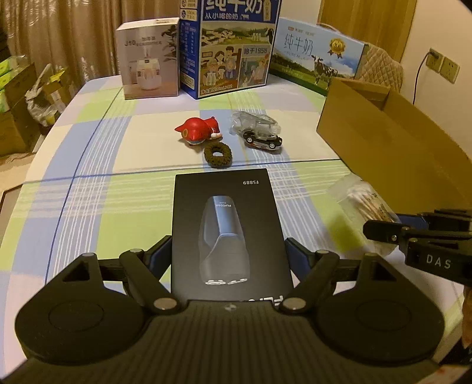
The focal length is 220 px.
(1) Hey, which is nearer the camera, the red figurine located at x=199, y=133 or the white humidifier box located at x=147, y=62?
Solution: I'd say the red figurine.
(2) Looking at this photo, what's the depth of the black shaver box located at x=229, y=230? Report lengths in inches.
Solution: Somewhere near 5.2 in.
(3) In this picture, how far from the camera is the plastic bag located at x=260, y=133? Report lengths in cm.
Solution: That's 34.7 cm.
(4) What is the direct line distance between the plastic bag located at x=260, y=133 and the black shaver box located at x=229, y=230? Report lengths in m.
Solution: Around 0.247 m.
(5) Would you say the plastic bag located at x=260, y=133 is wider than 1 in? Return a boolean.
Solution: true
